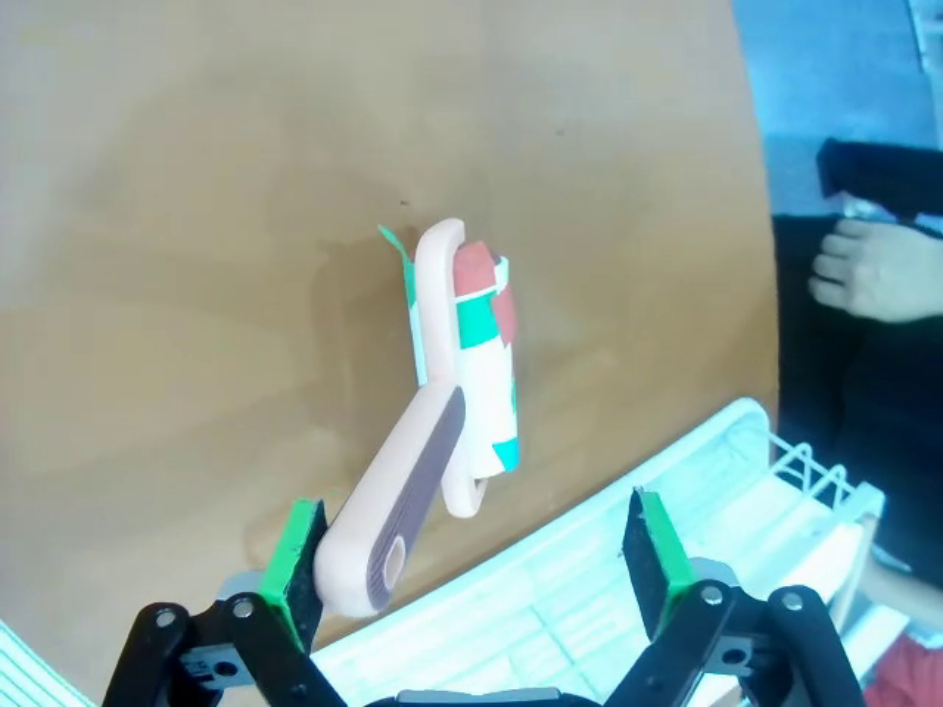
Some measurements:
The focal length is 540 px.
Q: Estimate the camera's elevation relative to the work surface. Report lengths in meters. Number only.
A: 0.243
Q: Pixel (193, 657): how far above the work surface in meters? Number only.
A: 0.170
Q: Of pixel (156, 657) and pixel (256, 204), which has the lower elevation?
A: pixel (256, 204)
